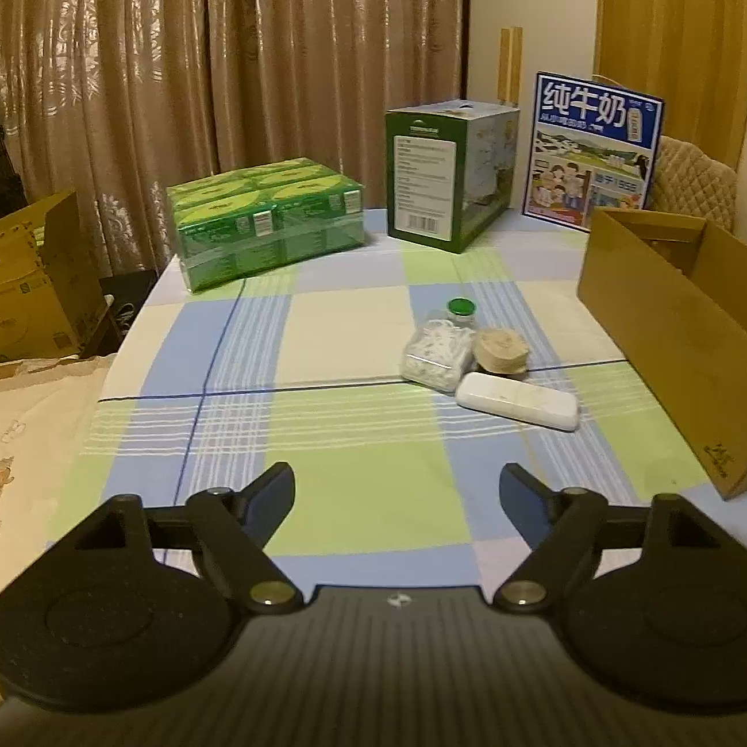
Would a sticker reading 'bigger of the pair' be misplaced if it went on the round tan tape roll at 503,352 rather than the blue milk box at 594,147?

yes

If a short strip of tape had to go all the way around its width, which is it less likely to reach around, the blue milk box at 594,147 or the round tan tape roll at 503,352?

the blue milk box

